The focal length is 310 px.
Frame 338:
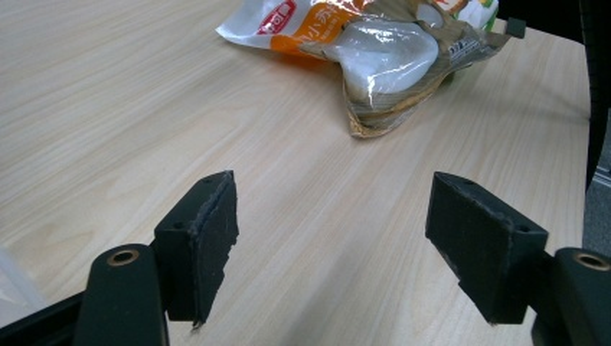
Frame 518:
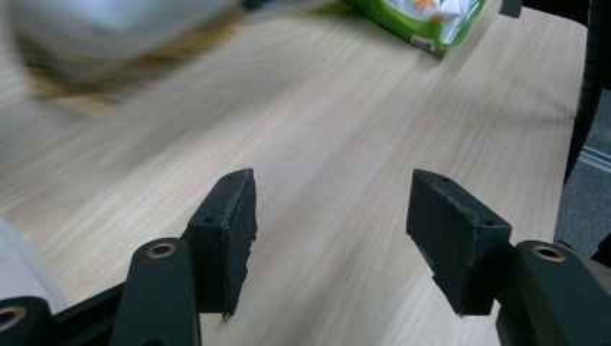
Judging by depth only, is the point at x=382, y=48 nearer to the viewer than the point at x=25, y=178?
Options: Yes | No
No
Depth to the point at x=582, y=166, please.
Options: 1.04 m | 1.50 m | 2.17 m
1.04 m
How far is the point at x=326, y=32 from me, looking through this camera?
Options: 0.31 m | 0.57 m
0.31 m
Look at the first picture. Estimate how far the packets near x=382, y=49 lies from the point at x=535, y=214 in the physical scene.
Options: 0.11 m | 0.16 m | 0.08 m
0.16 m
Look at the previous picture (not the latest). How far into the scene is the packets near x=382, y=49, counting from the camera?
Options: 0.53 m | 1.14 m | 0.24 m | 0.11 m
0.24 m
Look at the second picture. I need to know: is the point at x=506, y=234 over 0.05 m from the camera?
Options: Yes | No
Yes
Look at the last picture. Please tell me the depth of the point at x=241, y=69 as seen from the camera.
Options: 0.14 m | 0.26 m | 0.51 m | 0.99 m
0.26 m
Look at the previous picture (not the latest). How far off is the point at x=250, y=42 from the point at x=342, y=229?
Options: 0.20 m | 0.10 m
0.20 m
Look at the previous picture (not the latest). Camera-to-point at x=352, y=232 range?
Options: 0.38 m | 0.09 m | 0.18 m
0.18 m
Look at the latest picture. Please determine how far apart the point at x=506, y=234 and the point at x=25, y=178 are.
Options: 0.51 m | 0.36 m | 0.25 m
0.25 m
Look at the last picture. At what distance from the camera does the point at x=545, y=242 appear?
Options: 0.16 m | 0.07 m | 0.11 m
0.07 m
